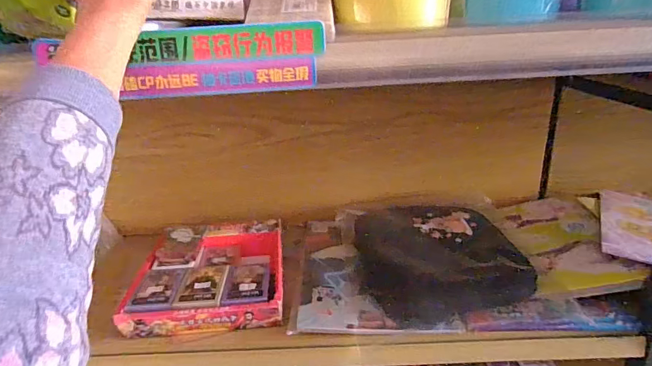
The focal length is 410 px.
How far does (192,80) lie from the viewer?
38.4 centimetres

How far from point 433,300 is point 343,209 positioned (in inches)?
10.25

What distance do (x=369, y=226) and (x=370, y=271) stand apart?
104 millimetres

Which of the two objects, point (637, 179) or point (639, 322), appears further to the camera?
point (637, 179)

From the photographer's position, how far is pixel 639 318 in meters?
0.52

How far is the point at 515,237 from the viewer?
2.199 ft

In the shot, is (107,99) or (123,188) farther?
(123,188)

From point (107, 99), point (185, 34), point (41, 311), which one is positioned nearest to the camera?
point (41, 311)

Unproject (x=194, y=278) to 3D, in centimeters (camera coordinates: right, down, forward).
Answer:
(-18.5, 13.4, 58.3)

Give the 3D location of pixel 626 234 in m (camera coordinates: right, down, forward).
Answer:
(0.436, 0.075, 0.601)

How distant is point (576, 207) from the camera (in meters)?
0.70

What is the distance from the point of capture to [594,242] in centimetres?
59.6

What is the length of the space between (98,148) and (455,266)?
48.2 centimetres

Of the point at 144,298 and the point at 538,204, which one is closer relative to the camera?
the point at 144,298

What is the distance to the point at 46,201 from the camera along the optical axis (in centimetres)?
22.4

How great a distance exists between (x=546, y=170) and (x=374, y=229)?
0.34 metres

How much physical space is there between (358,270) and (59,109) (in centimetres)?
46.0

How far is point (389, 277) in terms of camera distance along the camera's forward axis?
0.59 meters

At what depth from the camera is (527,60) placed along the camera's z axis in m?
0.39

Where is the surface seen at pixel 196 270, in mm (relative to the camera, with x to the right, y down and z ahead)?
(-188, 127, 601)

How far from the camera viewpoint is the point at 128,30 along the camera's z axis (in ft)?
1.04

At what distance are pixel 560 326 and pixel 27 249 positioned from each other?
55.9 centimetres

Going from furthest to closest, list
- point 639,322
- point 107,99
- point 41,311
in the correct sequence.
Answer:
1. point 639,322
2. point 107,99
3. point 41,311
